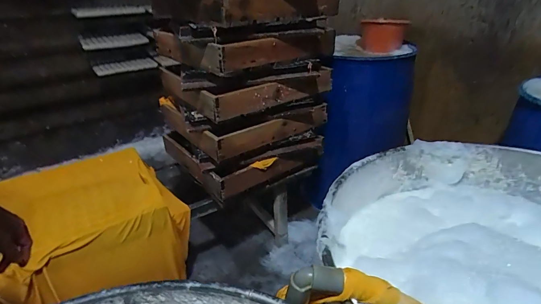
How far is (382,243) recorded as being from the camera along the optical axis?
76.4cm

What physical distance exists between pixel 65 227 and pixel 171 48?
2.544 ft

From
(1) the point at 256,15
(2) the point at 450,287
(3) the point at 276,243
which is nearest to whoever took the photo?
(2) the point at 450,287

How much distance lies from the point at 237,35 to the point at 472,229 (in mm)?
839

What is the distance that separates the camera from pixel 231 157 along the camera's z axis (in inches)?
47.66

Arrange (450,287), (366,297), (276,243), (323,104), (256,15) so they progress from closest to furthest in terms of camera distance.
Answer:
(366,297), (450,287), (256,15), (323,104), (276,243)

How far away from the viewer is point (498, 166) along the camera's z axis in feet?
2.96

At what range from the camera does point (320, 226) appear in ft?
2.13

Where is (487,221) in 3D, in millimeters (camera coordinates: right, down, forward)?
(551, 178, 812)

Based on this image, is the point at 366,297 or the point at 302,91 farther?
the point at 302,91

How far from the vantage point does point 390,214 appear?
864mm

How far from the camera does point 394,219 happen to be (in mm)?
845

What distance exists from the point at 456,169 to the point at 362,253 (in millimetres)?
430

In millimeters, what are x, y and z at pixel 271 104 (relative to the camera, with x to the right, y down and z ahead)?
(2, -178, 1193)

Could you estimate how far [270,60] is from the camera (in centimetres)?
110.2

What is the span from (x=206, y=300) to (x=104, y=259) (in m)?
0.68

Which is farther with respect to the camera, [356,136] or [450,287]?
[356,136]

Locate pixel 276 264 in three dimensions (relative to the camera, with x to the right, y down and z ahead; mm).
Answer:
(29, 554, 1571)

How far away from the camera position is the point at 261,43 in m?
1.05

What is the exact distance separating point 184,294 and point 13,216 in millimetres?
356

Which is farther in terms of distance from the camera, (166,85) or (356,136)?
(356,136)

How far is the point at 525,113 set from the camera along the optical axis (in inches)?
39.62

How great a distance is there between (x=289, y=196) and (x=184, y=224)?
872 millimetres
